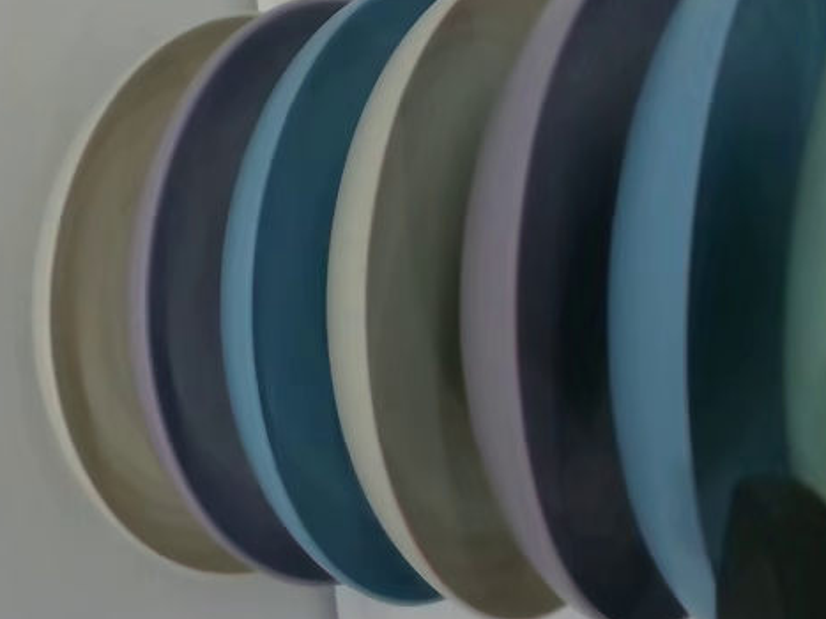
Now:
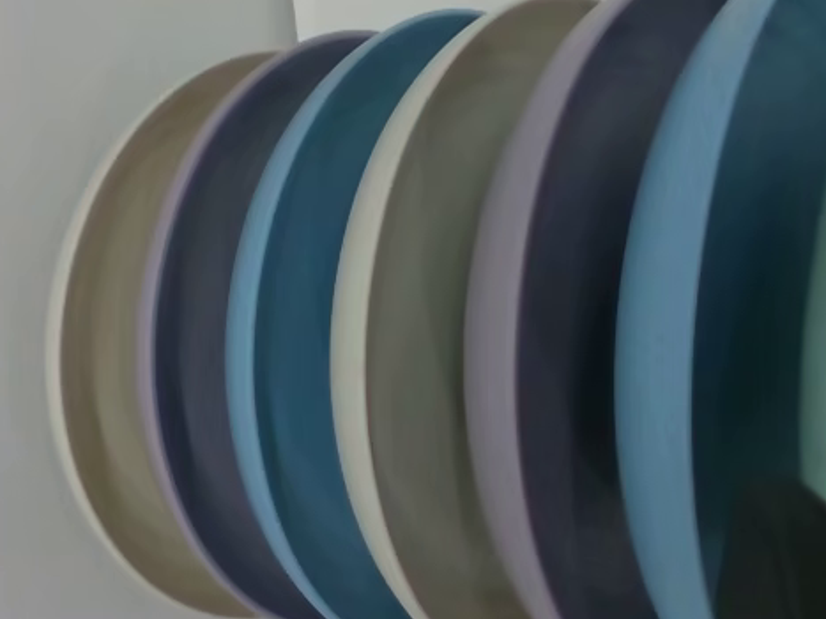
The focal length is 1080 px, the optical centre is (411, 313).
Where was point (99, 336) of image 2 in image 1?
[87, 310]
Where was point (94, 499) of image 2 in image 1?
[90, 469]
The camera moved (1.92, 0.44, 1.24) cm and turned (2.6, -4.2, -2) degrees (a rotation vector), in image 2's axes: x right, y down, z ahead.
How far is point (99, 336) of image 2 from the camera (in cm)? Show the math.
Same point in image 1: (87, 310)
Lens distortion: small
Corrected for the turn = (87, 310) rotated by (-2.6, 4.2, 2) degrees = (171, 349)
Shift in x = 171 - 99 = 72 px
Pixels from centre = 171 - 411 = -240 px
Depth = (focal length × move right - pixels from centre × move ahead) / shift = (1080 × 1.92 - (-240) × 1.24) / 72 = (2073.6 - (-297.6)) / 72 = 2371.2 / 72 = 32.9 cm
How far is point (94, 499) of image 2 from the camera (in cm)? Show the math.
Same point in image 1: (90, 469)
Lens distortion: small
Corrected for the turn = (90, 469) rotated by (-2.6, 4.2, 2) degrees = (166, 506)
Shift in x = 166 - 94 = 72 px
Pixels from centre = 166 - 411 = -245 px
Depth = (focal length × move right - pixels from centre × move ahead) / shift = (1080 × 1.92 - (-245) × 1.24) / 72 = (2073.6 - (-303.8)) / 72 = 2377.4 / 72 = 33.0 cm
